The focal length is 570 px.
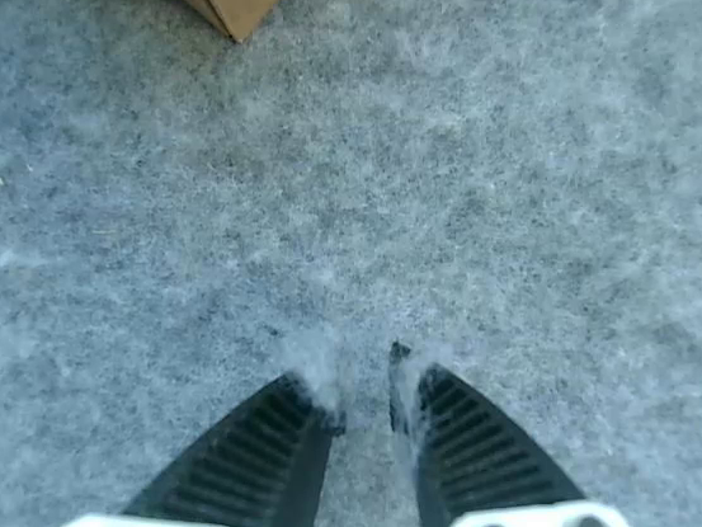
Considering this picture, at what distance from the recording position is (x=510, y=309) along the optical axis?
13.0 centimetres

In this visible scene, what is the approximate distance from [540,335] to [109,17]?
0.130m

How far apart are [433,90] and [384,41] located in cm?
1.6

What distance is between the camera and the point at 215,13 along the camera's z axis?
0.132 meters

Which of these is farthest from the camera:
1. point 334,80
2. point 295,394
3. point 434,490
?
point 334,80

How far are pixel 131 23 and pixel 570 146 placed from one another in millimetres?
110

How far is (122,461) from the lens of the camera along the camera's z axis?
0.139 m

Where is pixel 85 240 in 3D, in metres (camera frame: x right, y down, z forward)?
(-0.065, -0.006, 0.143)

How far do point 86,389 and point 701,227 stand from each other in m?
0.148

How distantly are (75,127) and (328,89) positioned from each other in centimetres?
6.4

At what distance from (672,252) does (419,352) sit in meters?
0.061

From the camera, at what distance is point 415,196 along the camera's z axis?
13.4cm

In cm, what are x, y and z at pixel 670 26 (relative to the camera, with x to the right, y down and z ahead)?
(7.2, -5.3, 12.9)

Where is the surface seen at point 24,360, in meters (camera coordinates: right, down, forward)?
(-0.080, 0.024, 0.143)

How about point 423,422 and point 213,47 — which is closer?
point 423,422

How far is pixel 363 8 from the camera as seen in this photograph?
136 millimetres

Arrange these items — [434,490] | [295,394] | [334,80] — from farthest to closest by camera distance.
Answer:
[334,80]
[295,394]
[434,490]

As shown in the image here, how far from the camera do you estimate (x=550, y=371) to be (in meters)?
0.129

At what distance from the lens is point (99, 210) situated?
143 millimetres

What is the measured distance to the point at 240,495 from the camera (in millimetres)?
89

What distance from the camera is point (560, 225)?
0.130 m

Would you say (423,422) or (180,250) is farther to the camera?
(180,250)
